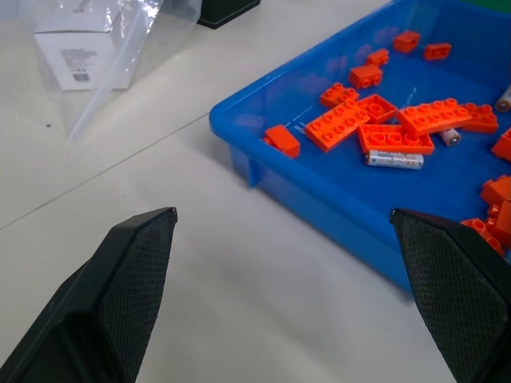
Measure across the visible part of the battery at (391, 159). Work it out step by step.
True span ≈ 4.7 cm
Edges: (365, 157), (423, 162)
Apparent span = sqrt((423 - 365)^2 + (162 - 157)^2) = 58 px
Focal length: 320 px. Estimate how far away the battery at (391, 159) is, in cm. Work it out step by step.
Distance from the camera = focal length * true span / apparent span = 320 * 4.7 / 58 = 25.9 cm
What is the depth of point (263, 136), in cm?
27.7
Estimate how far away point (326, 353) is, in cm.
17.7
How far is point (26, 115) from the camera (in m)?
0.315
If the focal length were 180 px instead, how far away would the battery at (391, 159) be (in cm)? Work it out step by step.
Distance from the camera = focal length * true span / apparent span = 180 * 4.7 / 58 = 14.6 cm
